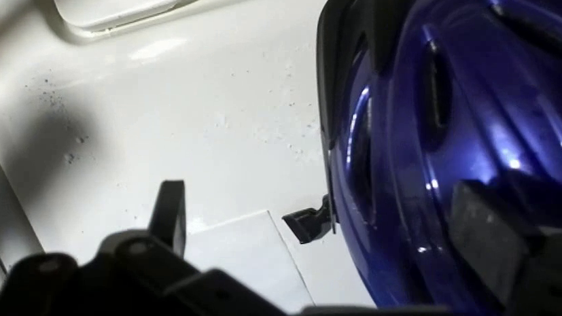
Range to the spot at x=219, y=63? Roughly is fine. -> Relative to the camera, the spot at x=219, y=63 sits at a depth of 13 inches.
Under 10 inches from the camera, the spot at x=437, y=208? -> yes
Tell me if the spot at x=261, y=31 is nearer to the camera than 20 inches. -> yes
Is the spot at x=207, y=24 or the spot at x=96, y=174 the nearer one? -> Of the spot at x=207, y=24 and the spot at x=96, y=174, the one in front from the camera's view is the spot at x=207, y=24.
